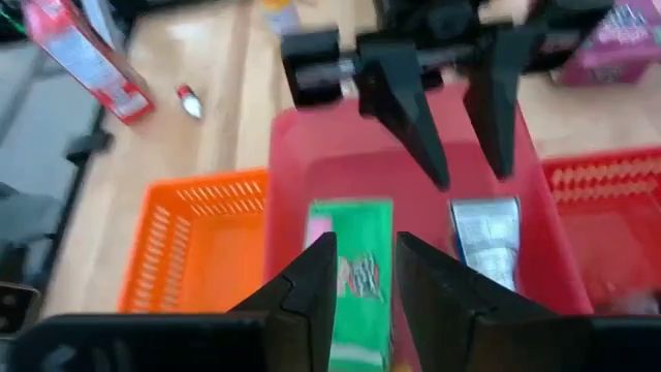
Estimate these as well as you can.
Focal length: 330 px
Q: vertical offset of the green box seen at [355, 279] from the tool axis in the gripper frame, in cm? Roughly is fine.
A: down by 3
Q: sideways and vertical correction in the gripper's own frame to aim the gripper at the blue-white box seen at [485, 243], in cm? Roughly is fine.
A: right by 7, down by 3
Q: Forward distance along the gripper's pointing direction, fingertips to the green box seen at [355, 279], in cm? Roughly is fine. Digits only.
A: 2
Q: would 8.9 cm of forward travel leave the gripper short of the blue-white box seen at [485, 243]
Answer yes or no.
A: No
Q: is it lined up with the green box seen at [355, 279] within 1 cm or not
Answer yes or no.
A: No
